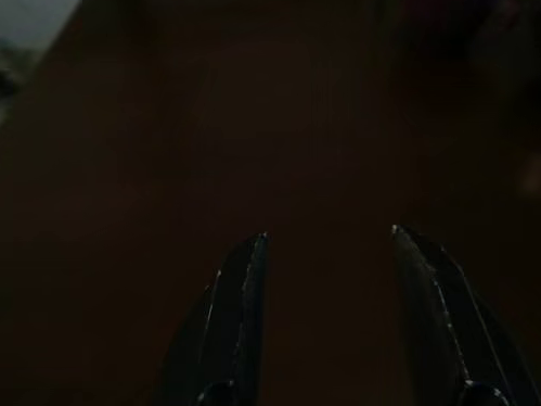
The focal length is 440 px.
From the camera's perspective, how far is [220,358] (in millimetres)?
70

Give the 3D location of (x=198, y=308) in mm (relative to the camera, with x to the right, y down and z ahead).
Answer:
(-13, 19, 82)

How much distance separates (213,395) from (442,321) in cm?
4.0

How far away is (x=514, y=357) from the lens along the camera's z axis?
0.227 feet

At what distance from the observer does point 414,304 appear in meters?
0.090

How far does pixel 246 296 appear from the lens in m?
0.081

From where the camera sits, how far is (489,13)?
36.0 cm

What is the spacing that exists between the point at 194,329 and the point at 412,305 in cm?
4.5

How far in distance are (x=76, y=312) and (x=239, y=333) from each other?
18.9cm

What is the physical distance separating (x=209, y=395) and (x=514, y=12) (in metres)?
0.395

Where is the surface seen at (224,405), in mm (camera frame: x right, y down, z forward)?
(-7, 31, 69)

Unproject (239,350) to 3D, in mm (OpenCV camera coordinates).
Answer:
(-5, 23, 72)

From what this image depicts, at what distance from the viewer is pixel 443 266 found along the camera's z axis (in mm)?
86

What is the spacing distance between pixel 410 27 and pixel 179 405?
41.2 cm

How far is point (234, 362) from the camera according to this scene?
0.070m

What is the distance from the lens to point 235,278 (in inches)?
3.38

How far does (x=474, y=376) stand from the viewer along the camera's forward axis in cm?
6.7
